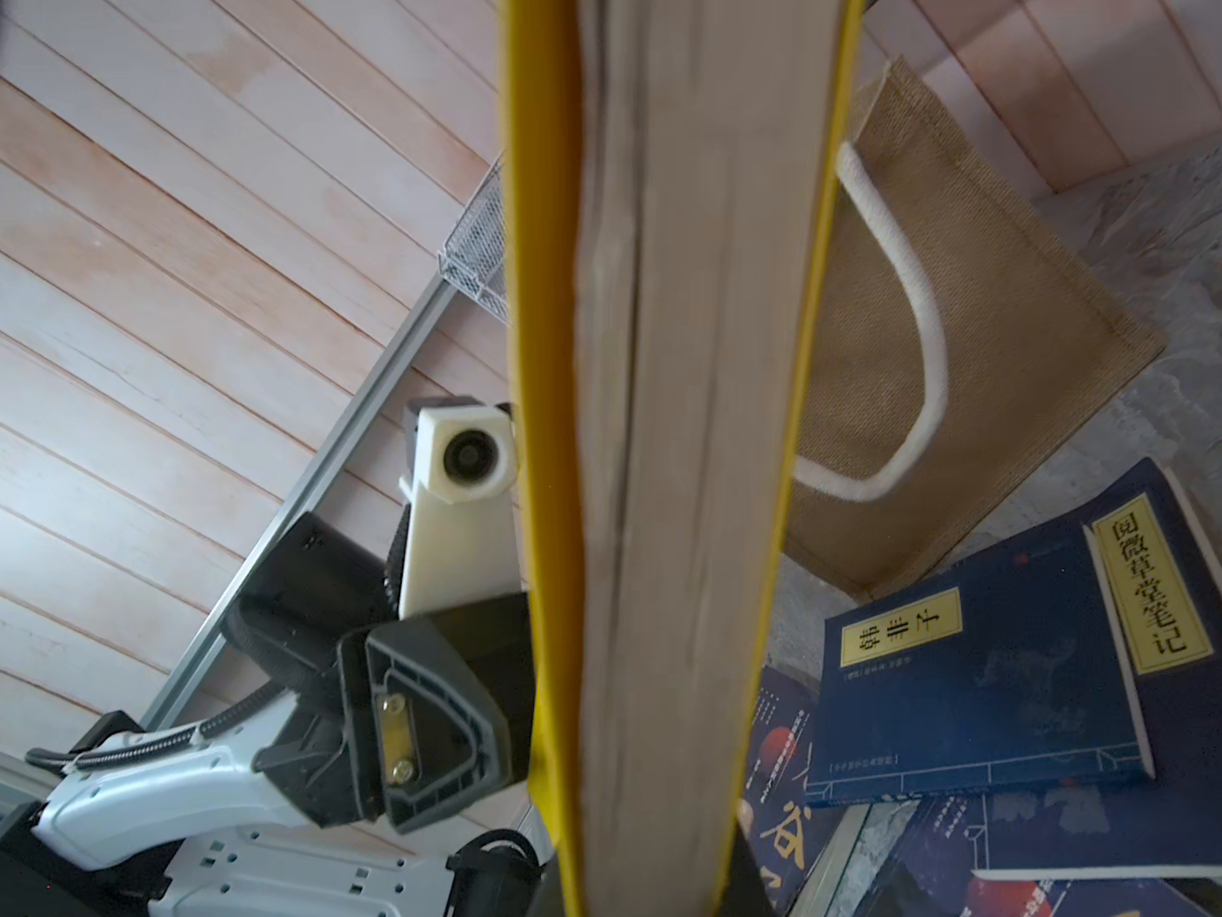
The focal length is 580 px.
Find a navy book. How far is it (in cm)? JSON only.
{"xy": [974, 676], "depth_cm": 32.9}
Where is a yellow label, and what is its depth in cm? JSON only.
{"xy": [1165, 632], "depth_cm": 27.3}
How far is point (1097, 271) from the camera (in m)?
0.445
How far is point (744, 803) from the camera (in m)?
0.447
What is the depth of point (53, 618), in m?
0.627
